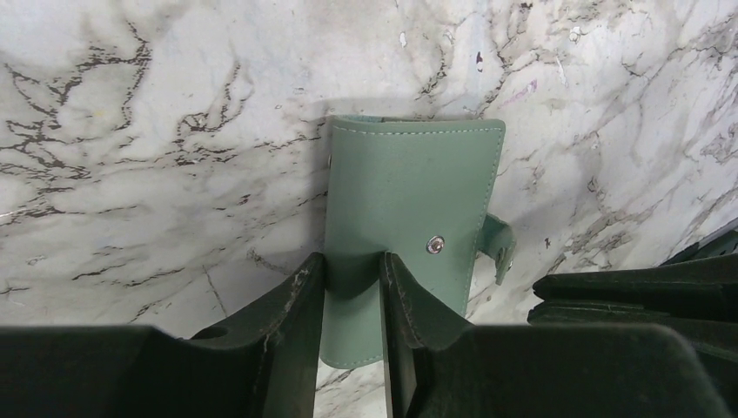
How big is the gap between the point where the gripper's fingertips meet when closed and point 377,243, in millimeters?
13

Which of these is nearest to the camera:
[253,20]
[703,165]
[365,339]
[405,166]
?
[253,20]

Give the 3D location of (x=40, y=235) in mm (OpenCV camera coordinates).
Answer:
(-92, 6, 103)

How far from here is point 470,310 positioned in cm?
22.5

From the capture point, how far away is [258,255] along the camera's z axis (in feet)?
0.46

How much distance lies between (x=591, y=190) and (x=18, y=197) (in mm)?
275

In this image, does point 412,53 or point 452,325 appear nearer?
point 452,325

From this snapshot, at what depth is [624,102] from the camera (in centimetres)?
22.2

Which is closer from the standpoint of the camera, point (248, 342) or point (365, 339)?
point (248, 342)

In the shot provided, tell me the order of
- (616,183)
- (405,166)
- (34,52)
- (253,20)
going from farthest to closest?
(616,183) > (405,166) > (253,20) > (34,52)

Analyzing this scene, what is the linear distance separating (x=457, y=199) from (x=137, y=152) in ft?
0.37

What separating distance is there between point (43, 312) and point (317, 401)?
0.402ft

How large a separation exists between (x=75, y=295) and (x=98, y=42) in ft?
0.24

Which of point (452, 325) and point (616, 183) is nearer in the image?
point (452, 325)

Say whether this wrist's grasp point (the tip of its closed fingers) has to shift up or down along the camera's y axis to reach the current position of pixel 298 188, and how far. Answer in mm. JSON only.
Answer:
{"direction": "up", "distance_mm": 28}

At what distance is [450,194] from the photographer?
151 millimetres

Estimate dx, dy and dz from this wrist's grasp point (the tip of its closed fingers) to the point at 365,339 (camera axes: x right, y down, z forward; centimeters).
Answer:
(0.4, 3.5, 1.2)

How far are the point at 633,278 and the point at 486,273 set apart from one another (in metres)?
0.08

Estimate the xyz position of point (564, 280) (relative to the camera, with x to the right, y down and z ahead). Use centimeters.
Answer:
(8.3, 2.9, 16.2)

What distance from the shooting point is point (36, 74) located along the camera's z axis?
9.0 cm

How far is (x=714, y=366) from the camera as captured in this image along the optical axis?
131 millimetres

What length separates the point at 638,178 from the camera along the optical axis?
0.883 ft

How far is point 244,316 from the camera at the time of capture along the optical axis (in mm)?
84

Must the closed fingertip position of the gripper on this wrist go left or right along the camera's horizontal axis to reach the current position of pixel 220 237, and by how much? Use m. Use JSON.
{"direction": "left", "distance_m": 0.045}

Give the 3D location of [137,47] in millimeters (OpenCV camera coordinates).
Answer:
(-62, -44, 98)

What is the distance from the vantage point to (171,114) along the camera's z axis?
108 mm

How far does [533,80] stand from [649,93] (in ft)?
0.37
